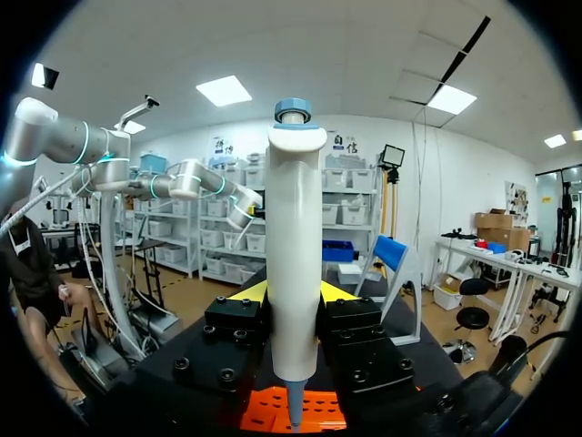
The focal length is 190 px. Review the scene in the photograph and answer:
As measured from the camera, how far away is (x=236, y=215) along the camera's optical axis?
0.753 meters

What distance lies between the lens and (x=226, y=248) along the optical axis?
2.428m

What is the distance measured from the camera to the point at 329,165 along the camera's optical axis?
106.28 inches

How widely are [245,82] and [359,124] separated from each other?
1.774 metres

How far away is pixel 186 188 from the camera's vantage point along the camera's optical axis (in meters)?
0.736

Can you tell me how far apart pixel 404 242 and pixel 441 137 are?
1.956 metres

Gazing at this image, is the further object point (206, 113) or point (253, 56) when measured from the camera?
point (206, 113)

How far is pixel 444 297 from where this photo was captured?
1.594 m

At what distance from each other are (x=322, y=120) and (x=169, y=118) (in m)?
2.708

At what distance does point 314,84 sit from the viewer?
1.971 meters

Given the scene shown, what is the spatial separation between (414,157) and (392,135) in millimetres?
493

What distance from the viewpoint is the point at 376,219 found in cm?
206.1

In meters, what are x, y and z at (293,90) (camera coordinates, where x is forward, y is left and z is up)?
(2.145, 0.022, 1.597)

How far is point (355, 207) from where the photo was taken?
6.733 ft

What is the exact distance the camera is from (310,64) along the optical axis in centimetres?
159.7

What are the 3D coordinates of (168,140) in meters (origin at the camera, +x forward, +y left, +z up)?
(3.275, 2.726, 1.560)

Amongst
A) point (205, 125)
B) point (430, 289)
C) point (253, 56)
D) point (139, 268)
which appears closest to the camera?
point (253, 56)

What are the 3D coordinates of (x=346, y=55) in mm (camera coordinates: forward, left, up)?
(1378, -508, 1569)

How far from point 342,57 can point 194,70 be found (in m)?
1.656

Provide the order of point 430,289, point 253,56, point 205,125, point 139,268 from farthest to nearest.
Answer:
1. point 205,125
2. point 139,268
3. point 430,289
4. point 253,56

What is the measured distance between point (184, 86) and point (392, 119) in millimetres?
3122

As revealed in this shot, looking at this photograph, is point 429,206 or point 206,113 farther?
point 206,113

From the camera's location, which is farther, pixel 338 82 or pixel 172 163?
pixel 172 163
